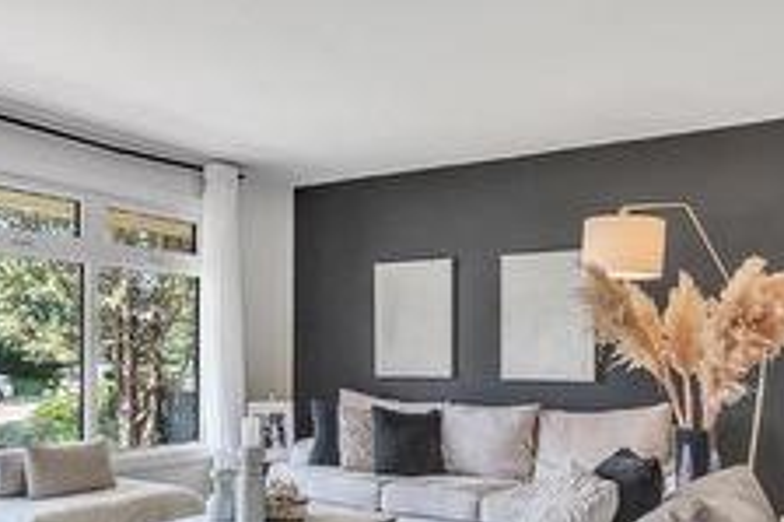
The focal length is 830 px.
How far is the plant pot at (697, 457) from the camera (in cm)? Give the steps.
Edges: (686, 427), (687, 485)
Physical size ≈ 26.2 cm
Size in pixels = sqrt((687 - 686)^2 + (485 - 427)^2) = 58 px
Depth = focal length * physical size / size in pixels = 830 * 26.2 / 58 = 374.9 cm
